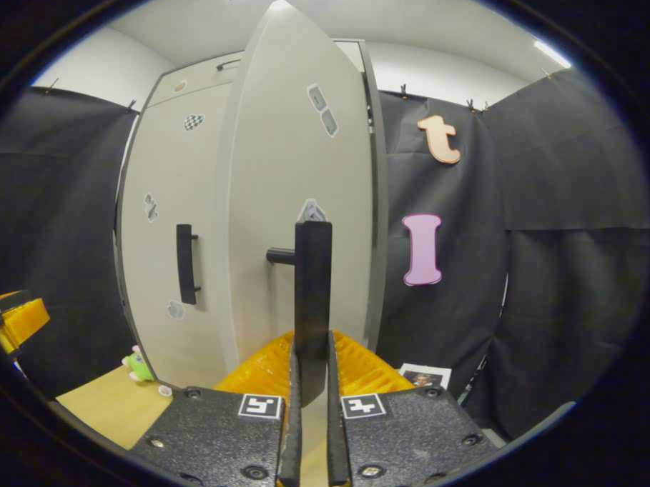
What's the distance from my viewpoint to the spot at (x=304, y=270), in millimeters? Roughly 117 millimeters.
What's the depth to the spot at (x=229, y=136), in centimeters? Roughly 13.2 centimeters.
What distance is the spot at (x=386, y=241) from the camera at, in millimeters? Roughly 315 millimeters.
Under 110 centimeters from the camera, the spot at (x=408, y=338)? Yes.
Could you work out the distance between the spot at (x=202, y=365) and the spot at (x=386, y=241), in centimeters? Roughly 45.1 centimeters.
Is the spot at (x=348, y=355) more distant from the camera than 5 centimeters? Yes.
